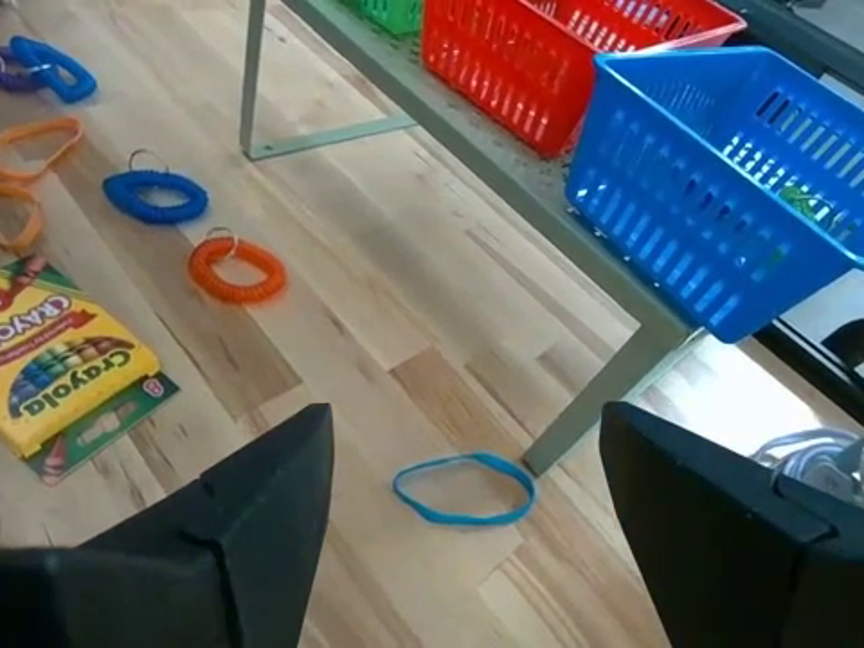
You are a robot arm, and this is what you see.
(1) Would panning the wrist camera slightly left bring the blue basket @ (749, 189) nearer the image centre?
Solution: no
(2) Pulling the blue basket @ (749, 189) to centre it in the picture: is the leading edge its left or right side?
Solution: left
